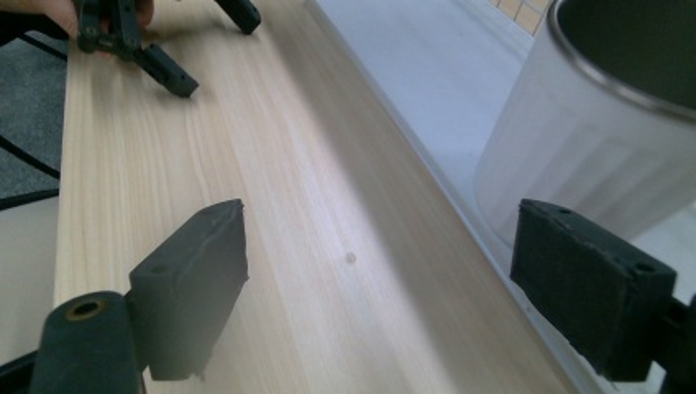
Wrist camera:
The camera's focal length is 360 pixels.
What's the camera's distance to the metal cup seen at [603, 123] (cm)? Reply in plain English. Approximately 11.7 cm.
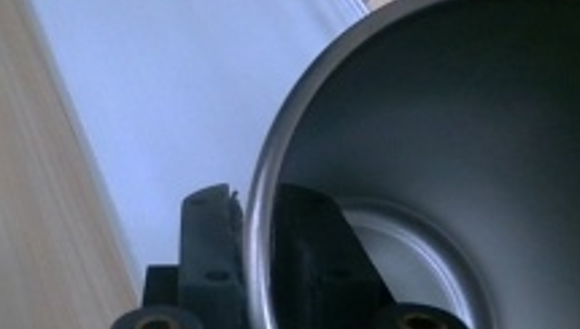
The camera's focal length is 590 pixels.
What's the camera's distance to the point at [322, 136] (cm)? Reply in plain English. Approximately 14.5 cm.
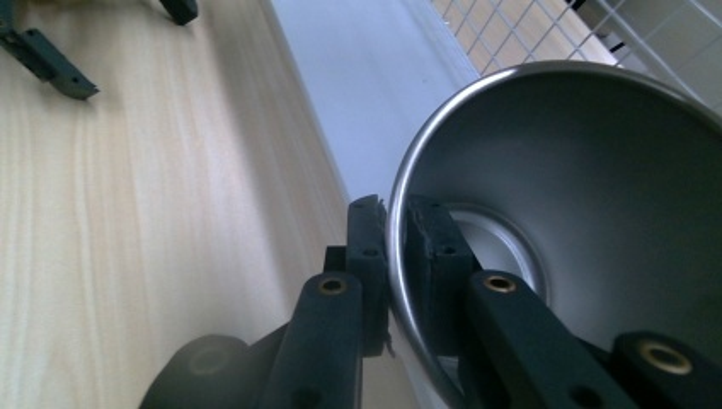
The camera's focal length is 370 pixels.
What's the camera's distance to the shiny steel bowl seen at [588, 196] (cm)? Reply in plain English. Approximately 14.5 cm.
